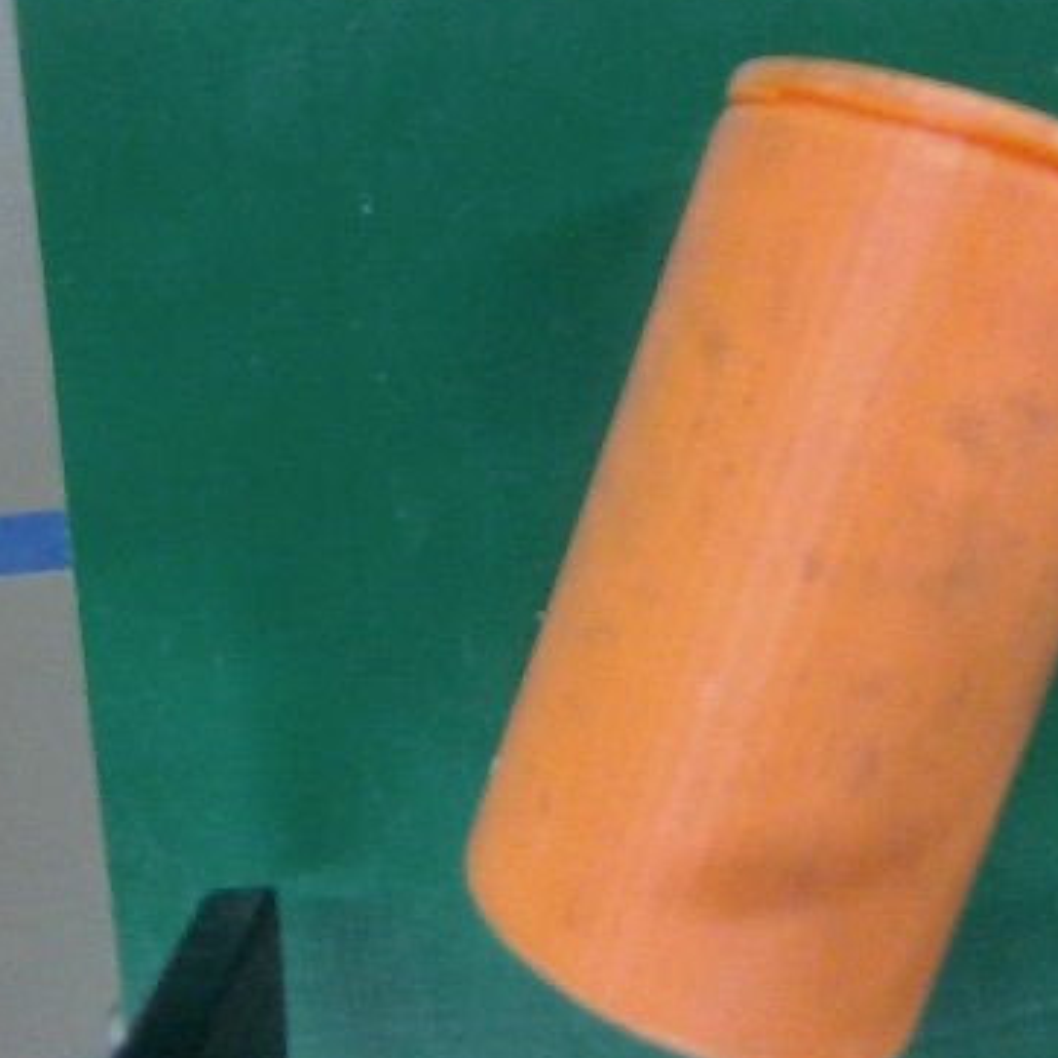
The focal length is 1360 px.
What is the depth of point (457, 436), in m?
0.147
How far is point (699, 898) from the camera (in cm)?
11.9
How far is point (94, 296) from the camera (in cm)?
14.6
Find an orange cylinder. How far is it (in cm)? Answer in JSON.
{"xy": [925, 299], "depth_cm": 11.2}
